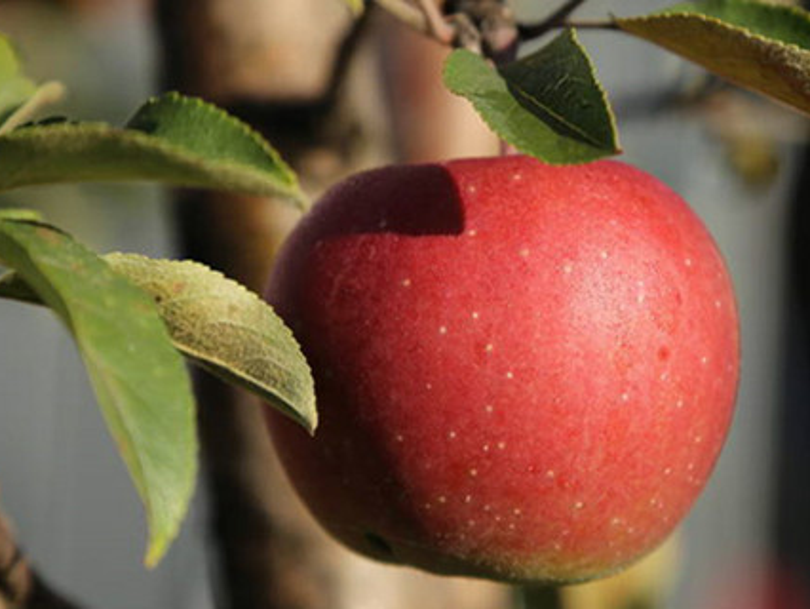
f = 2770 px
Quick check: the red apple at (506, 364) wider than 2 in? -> Yes.
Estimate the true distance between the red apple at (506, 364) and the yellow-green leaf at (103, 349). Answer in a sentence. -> Taking depth into account, the red apple at (506, 364) and the yellow-green leaf at (103, 349) are 4.6 in apart.
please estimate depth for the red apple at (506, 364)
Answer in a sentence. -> Relative to the camera, the red apple at (506, 364) sits at a depth of 19.4 in.
